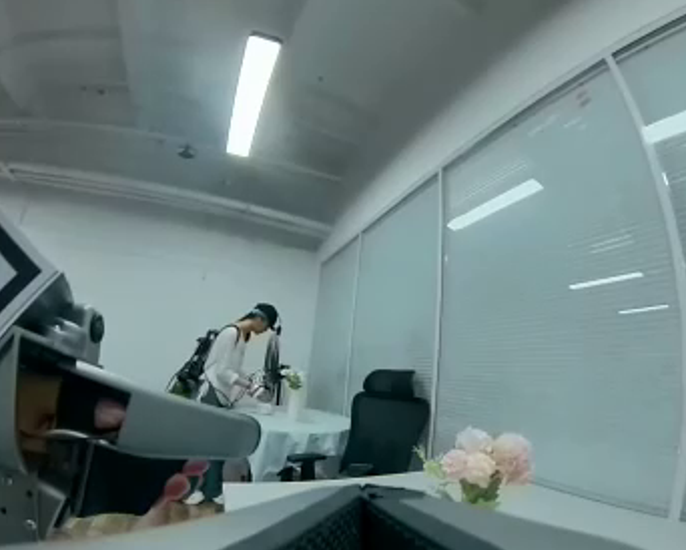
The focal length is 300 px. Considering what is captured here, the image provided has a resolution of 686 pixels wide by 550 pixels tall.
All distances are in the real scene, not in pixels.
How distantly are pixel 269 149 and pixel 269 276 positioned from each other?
57.45 inches

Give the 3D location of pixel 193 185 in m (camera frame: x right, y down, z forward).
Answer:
(-1.779, -1.110, 3.487)

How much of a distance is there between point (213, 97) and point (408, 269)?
2635 millimetres

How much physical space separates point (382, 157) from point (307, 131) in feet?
3.329

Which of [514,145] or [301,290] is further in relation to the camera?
[301,290]

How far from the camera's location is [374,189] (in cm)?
274.2

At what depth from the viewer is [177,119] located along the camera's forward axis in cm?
307.8

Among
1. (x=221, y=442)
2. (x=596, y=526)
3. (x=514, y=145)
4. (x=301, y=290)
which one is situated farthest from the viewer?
(x=301, y=290)

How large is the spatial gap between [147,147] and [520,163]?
385.8 centimetres

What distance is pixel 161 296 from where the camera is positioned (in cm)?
314.1

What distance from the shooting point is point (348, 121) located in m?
3.094

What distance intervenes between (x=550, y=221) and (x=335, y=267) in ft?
7.818

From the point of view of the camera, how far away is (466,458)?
339 millimetres

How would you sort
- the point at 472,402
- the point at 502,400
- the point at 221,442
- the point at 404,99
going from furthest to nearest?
the point at 404,99 → the point at 472,402 → the point at 502,400 → the point at 221,442

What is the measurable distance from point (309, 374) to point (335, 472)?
178.8 centimetres

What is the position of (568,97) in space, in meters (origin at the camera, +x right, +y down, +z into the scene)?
(0.957, -0.826, 1.076)

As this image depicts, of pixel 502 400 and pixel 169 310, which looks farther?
pixel 169 310

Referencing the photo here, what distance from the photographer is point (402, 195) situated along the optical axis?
221.5cm

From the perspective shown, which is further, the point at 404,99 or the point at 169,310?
the point at 169,310

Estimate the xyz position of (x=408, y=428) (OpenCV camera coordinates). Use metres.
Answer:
(0.339, 0.794, 1.413)

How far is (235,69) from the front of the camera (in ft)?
8.417

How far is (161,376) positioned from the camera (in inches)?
113.70

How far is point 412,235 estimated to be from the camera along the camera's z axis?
6.635 feet
